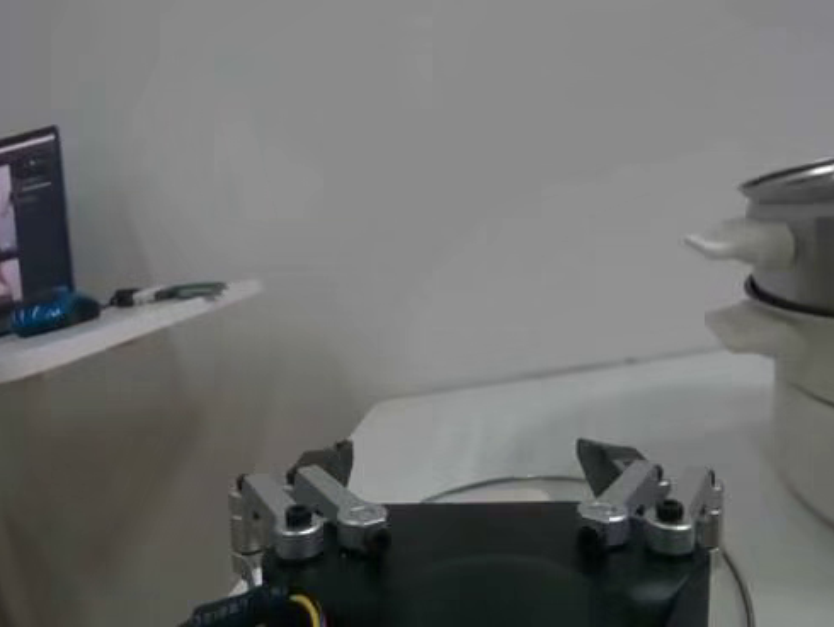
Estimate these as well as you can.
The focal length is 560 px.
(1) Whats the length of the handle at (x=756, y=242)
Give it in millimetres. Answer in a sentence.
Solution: The object referred to as the handle at (x=756, y=242) is roughly 67 millimetres long.
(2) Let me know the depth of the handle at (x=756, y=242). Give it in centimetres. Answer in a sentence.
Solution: The distance from the camera to the handle at (x=756, y=242) is 33.1 centimetres.
